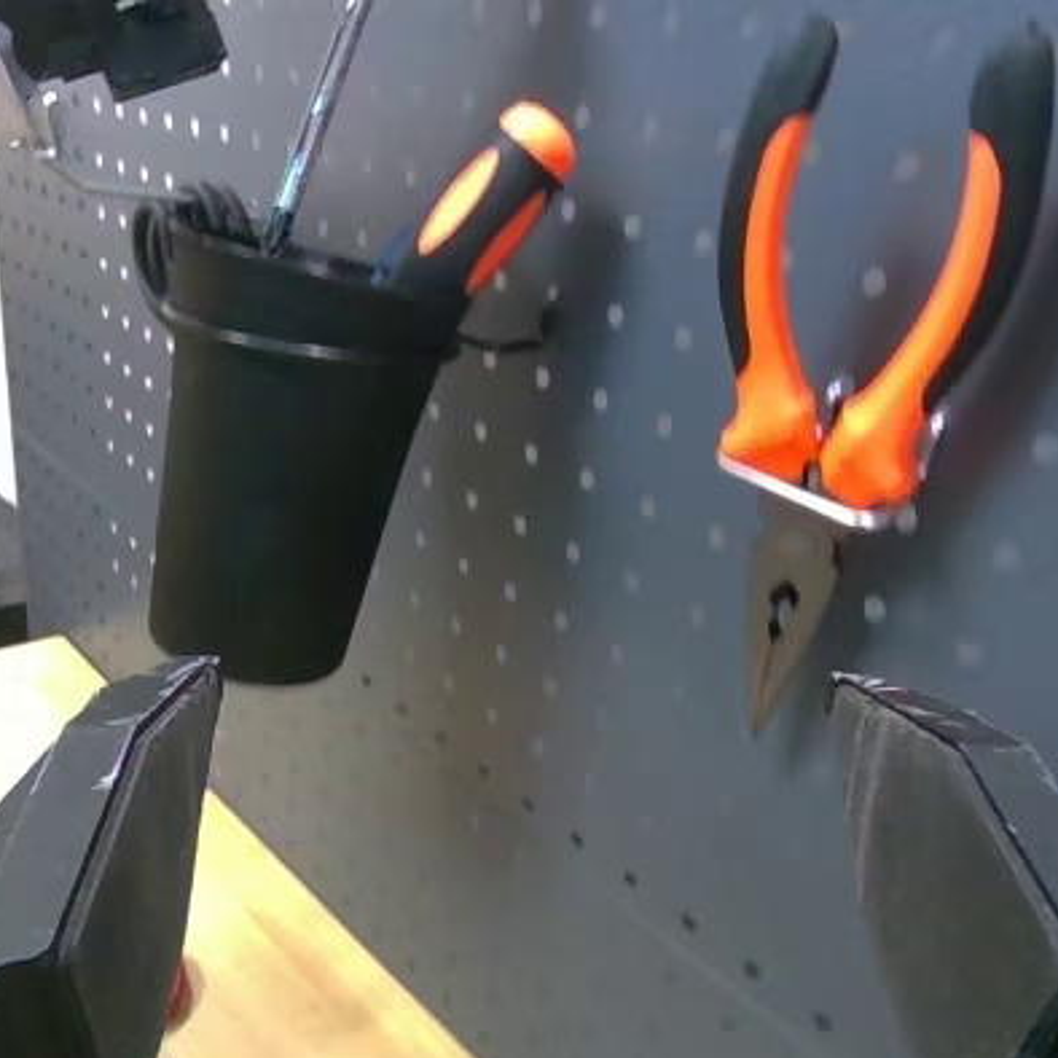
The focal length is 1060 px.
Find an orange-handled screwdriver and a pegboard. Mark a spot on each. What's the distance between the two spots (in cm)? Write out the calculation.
Orange-handled screwdriver: at (484, 216), depth ≈ 27.6 cm
Pegboard: at (524, 793), depth ≈ 37.9 cm
Offset across the image ≈ 16.7 cm
Depth offset = 37.9 − 27.6 = 10.3 cm
Distance = √(offset across the image² + depth offset²) = √(16.7² + 10.3²) = 19.6 cm
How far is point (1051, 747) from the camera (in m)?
0.234
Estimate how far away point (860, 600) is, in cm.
26.2
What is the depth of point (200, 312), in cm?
27.3
